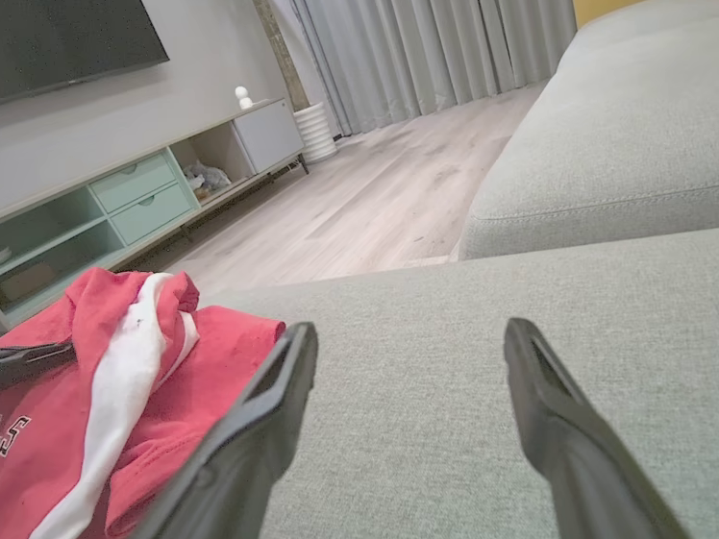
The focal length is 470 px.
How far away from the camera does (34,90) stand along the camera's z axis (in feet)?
6.82

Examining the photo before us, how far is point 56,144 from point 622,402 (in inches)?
100.28

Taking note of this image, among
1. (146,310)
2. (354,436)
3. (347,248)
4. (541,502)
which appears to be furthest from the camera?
(347,248)

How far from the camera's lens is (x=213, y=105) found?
293.1 centimetres

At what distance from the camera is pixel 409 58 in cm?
343.6

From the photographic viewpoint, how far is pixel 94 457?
0.26 metres

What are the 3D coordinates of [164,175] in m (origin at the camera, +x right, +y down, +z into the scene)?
(-0.876, -0.424, 2.266)

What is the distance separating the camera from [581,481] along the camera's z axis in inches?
2.65

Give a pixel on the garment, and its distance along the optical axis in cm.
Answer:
[11,432], 27.5 cm

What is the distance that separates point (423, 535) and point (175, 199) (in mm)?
2327

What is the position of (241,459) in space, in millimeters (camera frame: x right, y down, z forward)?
(-18, 30, 75)

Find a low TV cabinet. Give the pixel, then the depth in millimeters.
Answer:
(106, 210), 2029 millimeters

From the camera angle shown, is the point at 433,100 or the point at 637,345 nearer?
the point at 637,345

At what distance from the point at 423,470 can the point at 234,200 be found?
9.894 feet

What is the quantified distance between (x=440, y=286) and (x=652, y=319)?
0.16 meters

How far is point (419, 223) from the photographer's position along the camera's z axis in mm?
1585

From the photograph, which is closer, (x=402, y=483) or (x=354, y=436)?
(x=402, y=483)

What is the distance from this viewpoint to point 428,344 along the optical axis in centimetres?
28.7

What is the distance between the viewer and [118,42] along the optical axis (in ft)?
7.87
